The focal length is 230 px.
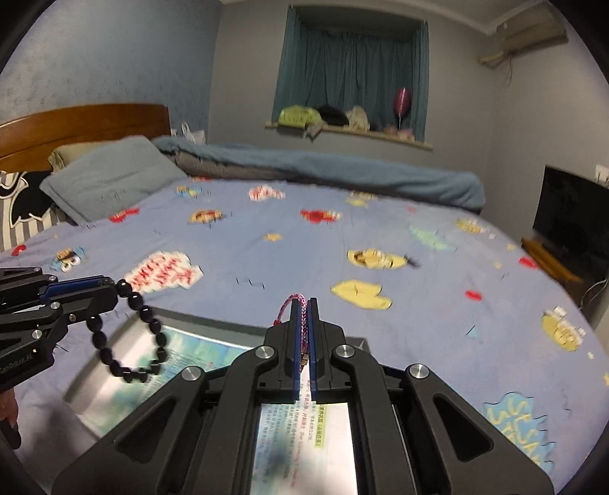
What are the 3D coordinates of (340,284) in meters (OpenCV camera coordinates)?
(0.066, 0.058, 0.389)

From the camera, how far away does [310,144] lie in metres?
2.072

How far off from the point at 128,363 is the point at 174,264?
239 mm

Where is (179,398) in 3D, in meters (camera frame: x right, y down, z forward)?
(-0.037, 0.045, 0.053)

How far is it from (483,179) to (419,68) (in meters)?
1.303

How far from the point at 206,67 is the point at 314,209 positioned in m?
2.182

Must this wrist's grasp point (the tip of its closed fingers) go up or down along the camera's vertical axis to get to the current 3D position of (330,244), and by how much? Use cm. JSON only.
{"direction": "up", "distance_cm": 4.8}

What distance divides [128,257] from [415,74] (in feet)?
8.725

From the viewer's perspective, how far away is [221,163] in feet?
3.579

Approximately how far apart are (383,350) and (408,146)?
217.4cm

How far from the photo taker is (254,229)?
0.591 metres

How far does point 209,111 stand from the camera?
202.2cm

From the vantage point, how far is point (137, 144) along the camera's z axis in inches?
35.93

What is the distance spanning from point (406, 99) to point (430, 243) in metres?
2.298

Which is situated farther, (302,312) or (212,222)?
(212,222)

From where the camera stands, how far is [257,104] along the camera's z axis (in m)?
1.948

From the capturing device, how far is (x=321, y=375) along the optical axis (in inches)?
2.79

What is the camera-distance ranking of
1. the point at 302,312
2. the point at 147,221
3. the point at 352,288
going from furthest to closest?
the point at 147,221 > the point at 352,288 > the point at 302,312

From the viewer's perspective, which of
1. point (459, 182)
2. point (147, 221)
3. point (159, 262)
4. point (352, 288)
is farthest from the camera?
point (459, 182)

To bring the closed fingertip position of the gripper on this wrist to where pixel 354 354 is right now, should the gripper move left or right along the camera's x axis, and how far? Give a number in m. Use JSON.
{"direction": "right", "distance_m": 0.018}

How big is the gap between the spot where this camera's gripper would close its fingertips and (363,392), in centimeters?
7.3

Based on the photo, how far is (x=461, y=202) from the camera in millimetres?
907

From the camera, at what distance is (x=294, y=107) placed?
197.8cm

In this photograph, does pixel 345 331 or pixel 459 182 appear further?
pixel 459 182

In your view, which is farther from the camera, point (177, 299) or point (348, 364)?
point (177, 299)

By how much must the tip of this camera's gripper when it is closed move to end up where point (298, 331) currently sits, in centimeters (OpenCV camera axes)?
(-0.2, -0.2, -3.5)

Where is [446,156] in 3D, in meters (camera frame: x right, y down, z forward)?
(1.409, -0.905, 1.833)
